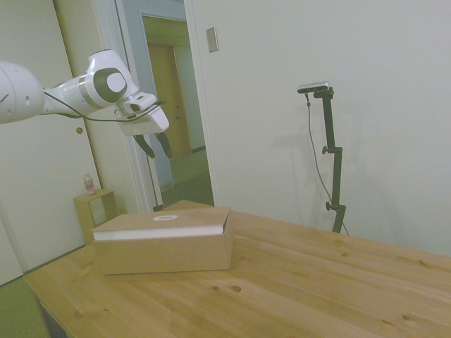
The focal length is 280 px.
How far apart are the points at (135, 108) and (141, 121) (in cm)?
5.9
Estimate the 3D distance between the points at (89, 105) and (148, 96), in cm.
15.6
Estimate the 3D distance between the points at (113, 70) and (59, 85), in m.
0.147
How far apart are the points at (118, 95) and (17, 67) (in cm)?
24.4
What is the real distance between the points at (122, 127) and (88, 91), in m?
0.226
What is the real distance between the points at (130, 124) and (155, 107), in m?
0.127
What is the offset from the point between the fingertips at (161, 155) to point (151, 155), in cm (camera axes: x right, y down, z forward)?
-3.7, -0.1, 1.7
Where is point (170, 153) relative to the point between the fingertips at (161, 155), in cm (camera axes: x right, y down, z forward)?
3.7, -0.5, -3.1
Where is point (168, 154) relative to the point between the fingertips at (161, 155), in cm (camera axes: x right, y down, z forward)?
3.1, -0.3, -3.9
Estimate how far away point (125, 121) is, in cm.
87.8
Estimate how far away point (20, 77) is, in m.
0.485
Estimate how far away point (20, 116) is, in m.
0.503
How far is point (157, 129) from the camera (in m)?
0.811
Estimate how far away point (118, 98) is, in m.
0.724
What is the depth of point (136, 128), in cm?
86.5
